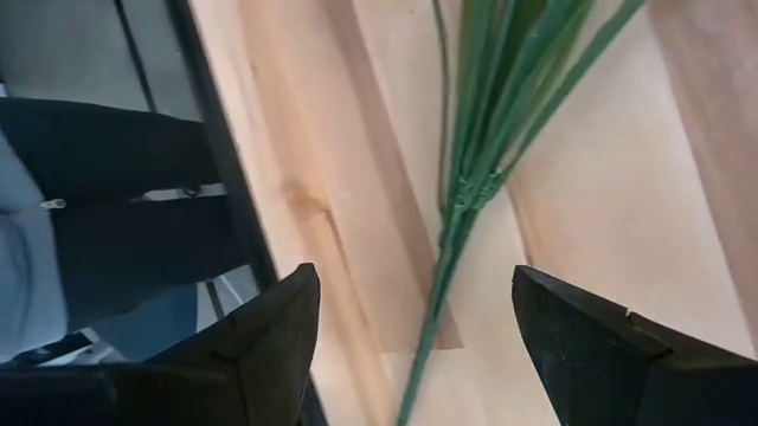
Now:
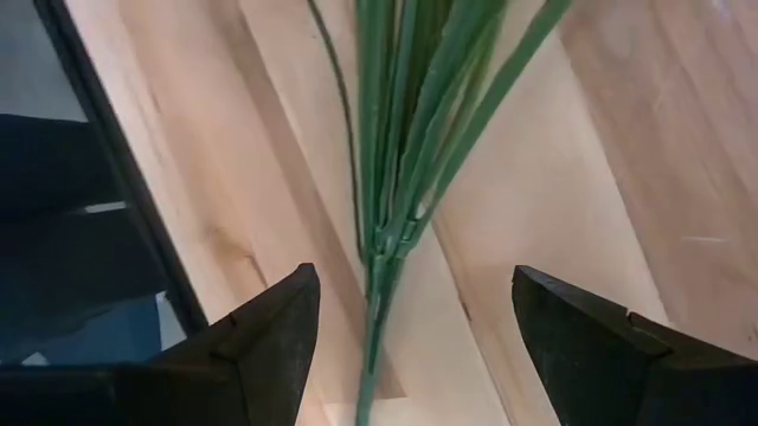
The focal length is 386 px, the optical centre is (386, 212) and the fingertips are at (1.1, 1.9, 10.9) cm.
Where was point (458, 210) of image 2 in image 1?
[535, 174]
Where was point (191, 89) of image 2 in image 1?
[290, 58]
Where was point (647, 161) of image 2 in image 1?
[724, 128]
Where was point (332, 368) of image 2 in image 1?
[395, 317]
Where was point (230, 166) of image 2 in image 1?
[318, 128]
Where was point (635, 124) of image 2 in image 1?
[715, 94]
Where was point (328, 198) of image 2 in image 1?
[409, 156]
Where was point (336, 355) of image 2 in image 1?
[400, 305]
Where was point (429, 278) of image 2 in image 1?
[499, 231]
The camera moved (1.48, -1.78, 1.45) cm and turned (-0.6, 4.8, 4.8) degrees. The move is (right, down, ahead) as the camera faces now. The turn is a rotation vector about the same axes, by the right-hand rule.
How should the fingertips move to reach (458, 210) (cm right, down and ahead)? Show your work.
Match in image 1: (535, 174)
Lens distortion: small
Without the rotation = (535, 174) rotated by (0.6, -4.8, -4.8) degrees = (495, 160)
Shift in y = 160 - 210 = -50 px
Pixels from centre = 160 - 212 = -52 px
Depth = (focal length * move down - pixels from centre * move ahead) / shift = (386 * (-1.78) - (-52) * 1.45) / (-50) = (-687.08 - (-75.4)) / (-50) = -611.68 / (-50) = 12.2 cm
Right of the camera = (x - centre x) * depth / focal length = (458 - 386) * 12.2 / 386 = 2.3 cm
Down from the camera = (y - centre y) * depth / focal length = (210 - 212) * 12.2 / 386 = -0.1 cm
From the fingertips = (right, down, depth) - fingertips = (2.3, -0.1, 12.2) - (1.1, 1.9, 10.9) = (1.2, -2.0, 1.3) cm
Between the fingers? no
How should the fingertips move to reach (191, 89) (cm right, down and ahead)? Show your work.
Match in image 1: (290, 58)
Lens distortion: small
Without the rotation = (290, 58) rotated by (0.6, -4.8, -4.8) degrees = (241, 59)
Shift in x = 241 - 191 = 50 px
Pixels from centre = 241 - 386 = -145 px
Depth = (focal length * move right - pixels from centre * move ahead) / shift = (386 * 1.48 - (-145) * 1.45) / 50 = (571.28 - (-210.25)) / 50 = 781.53 / 50 = 15.6 cm
Right of the camera = (x - centre x) * depth / focal length = (191 - 386) * 15.6 / 386 = -7.9 cm
Down from the camera = (y - centre y) * depth / focal length = (89 - 212) * 15.6 / 386 = -5.0 cm
From the fingertips = (right, down, depth) - fingertips = (-7.9, -5.0, 15.6) - (1.1, 1.9, 10.9) = (-9.0, -6.9, 4.7) cm
Between the fingers? no
